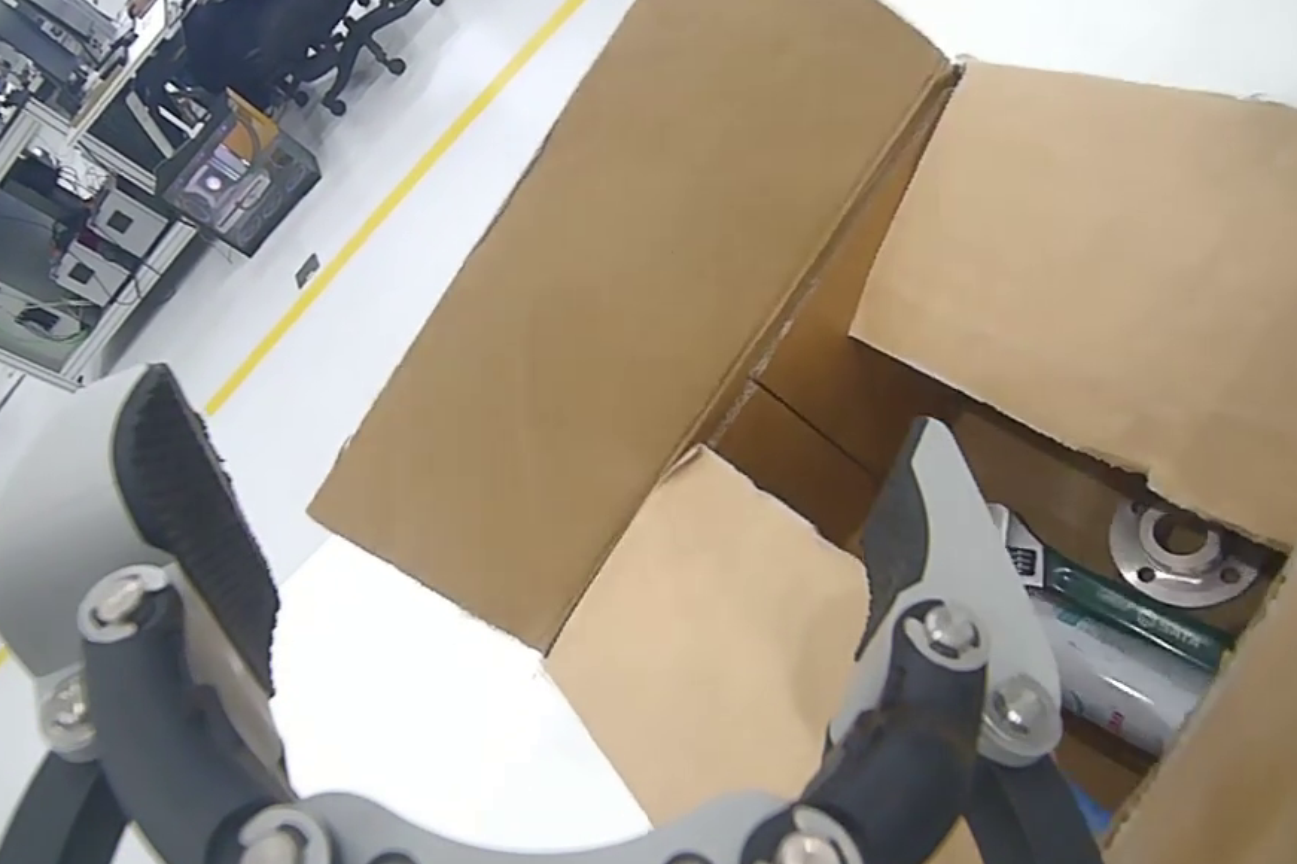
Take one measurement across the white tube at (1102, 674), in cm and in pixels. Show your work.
Real size ~ 4.1 cm
Opposite edges: (1082, 716), (1122, 633)
Apparent size = sqrt((1122 - 1082)**2 + (716 - 633)**2) = 92 px
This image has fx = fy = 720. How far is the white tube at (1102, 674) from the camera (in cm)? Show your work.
Depth = focal length * real size / apparent size = 720 * 4.1 / 92 = 32.1 cm
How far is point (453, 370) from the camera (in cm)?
30.3
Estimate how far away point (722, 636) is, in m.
0.259
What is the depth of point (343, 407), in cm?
195.1
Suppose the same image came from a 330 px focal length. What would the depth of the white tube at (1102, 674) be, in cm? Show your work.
Depth = focal length * real size / apparent size = 330 * 4.1 / 92 = 14.7 cm
